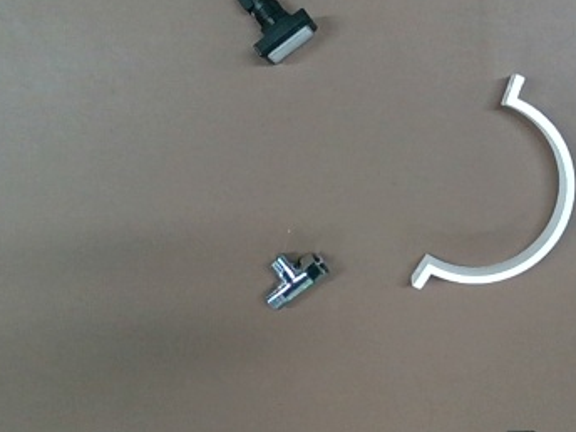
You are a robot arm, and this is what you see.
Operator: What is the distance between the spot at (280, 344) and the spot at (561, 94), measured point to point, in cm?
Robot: About 32.7 cm.
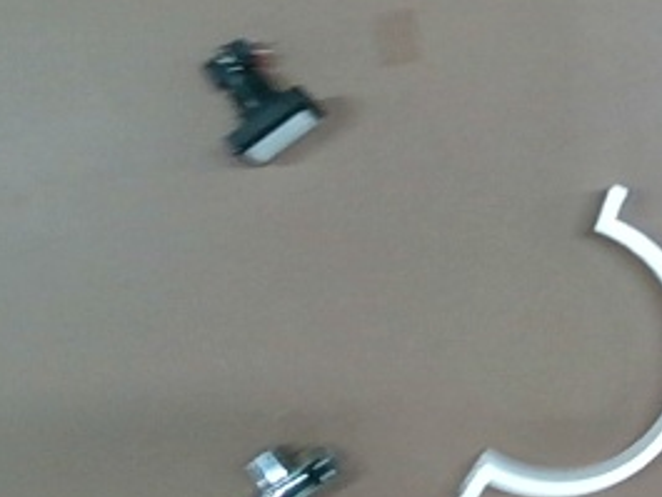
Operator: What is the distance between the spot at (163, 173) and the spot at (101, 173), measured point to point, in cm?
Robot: About 3.6 cm.
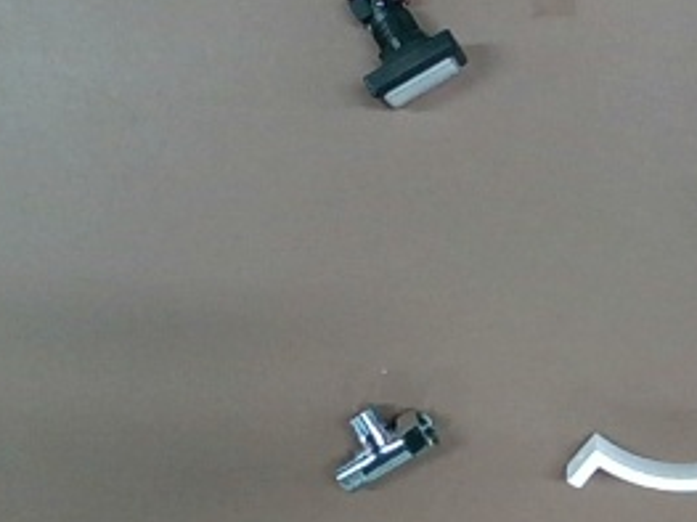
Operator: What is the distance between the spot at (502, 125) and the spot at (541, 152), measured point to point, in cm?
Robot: About 2.6 cm.
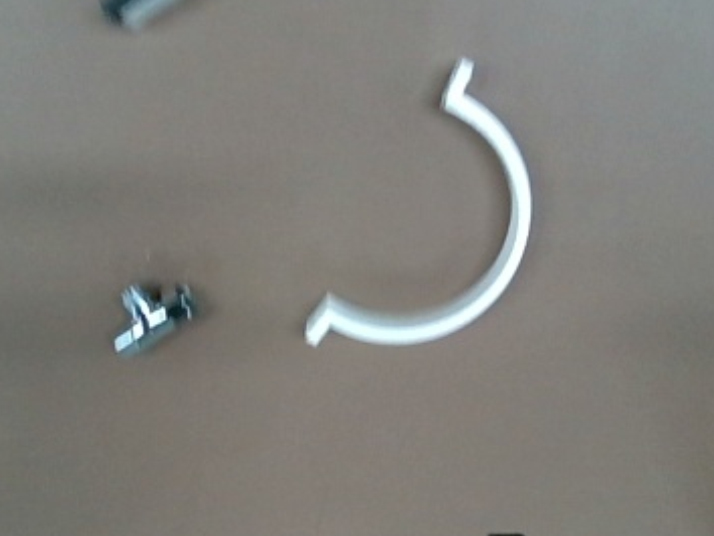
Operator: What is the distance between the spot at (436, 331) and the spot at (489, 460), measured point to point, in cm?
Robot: About 10.8 cm.
